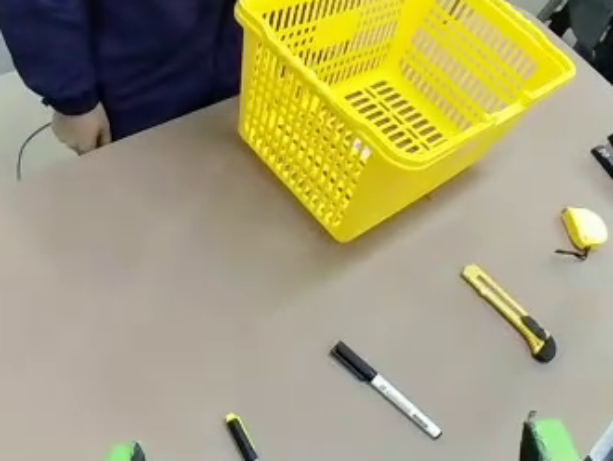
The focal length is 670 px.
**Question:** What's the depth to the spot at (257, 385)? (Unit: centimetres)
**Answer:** Estimated at 61.0 cm.

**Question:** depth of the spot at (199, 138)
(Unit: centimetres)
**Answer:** Close to 76.4 cm.

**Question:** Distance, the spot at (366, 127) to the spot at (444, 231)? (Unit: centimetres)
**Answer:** Looks like 26.9 cm.

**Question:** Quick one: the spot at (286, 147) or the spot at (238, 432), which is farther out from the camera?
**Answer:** It's the spot at (286, 147).

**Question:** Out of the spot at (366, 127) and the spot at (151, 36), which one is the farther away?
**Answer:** My answer is the spot at (151, 36).

